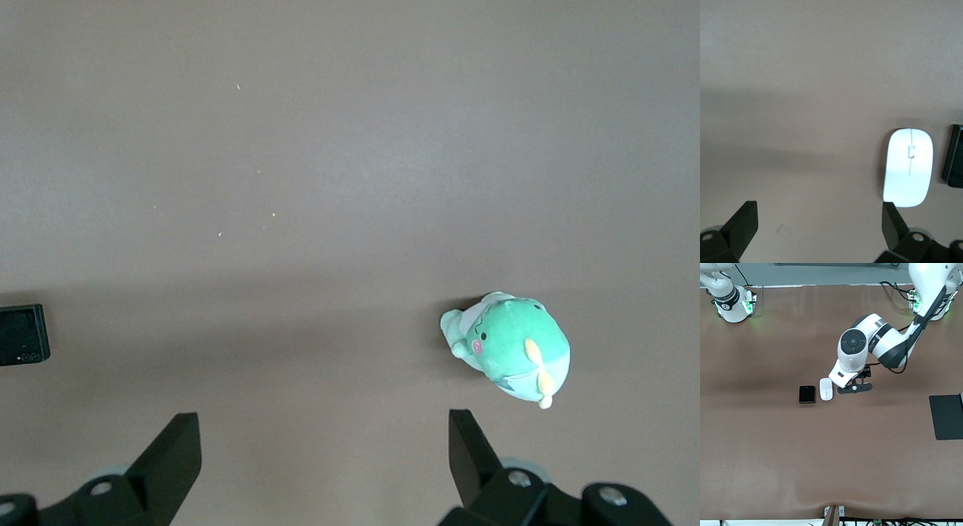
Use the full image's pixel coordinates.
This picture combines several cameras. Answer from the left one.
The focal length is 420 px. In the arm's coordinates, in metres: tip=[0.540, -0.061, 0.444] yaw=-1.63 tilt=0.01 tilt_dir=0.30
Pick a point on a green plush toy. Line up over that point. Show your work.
Green plush toy: at (508, 350)
Spot straight below the gripper: (343, 274)
Offset right in the picture ~ 0.174 m
Offset up in the picture ~ -0.060 m
Picture right, in the arm's axes = (cos(yaw), sin(yaw)) = (cos(-1.63), sin(-1.63)) = (-0.059, -0.998)
Picture up, in the arm's axes = (-sin(yaw), cos(yaw)) = (0.998, -0.059)
Move = offset right * picture right + offset up * picture up = 0.174 * (-0.059, -0.998) + (-0.060) * (0.998, -0.059) = (-0.070, -0.170) m
Goal = tip + move = (0.540, -0.061) + (-0.070, -0.170) = (0.470, -0.231) m
Distance to move = sqrt((-0.070)**2 + (-0.170)**2) = 0.184 m
Lined up to begin with (within 0.02 m)? 0.184 >= 0.02, so no
